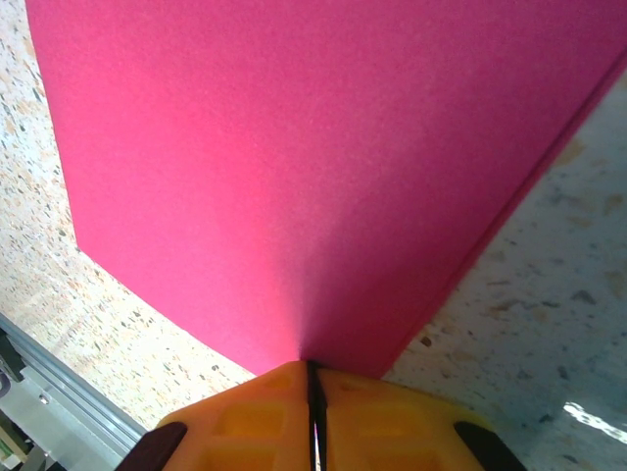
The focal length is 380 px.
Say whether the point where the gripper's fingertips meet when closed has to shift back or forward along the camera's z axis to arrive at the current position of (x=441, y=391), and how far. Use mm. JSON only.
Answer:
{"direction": "back", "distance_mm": 21}

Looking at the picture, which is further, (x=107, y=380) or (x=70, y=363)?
(x=70, y=363)

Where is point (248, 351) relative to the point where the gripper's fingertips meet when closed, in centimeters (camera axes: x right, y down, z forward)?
(-1.9, -0.5, 0.9)

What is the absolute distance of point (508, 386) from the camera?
6.3cm

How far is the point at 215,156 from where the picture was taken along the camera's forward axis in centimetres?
7.1

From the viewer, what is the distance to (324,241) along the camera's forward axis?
6.7 centimetres

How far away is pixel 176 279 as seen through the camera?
103 millimetres

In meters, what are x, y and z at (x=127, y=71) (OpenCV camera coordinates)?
(-0.035, -0.032, 0.072)

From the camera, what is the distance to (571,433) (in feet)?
0.199

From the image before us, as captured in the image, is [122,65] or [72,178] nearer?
[122,65]

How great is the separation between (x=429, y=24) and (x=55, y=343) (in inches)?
10.26

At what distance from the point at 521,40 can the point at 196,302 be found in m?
0.092

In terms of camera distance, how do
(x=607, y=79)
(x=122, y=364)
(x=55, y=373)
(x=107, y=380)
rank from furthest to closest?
(x=55, y=373), (x=107, y=380), (x=122, y=364), (x=607, y=79)

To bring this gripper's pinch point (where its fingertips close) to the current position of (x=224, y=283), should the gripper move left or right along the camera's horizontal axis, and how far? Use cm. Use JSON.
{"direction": "left", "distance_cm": 2.3}

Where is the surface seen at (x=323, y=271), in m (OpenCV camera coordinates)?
(0.002, 0.006, 0.071)

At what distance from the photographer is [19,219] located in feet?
0.483

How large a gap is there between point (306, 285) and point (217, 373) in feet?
0.210

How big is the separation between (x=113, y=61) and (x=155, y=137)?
1.6 cm

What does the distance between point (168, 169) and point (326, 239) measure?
39 millimetres

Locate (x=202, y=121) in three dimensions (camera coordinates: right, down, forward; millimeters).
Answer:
(-20, -21, 68)

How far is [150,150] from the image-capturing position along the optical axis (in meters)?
0.080

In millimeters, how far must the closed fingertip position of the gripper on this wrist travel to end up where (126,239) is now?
66

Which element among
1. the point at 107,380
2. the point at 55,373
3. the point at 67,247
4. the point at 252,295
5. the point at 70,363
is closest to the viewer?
the point at 252,295

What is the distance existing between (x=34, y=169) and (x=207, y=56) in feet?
0.293

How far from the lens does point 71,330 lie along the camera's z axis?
18.9 centimetres

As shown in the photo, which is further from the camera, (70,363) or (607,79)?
(70,363)

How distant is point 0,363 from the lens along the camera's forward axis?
12.36 inches
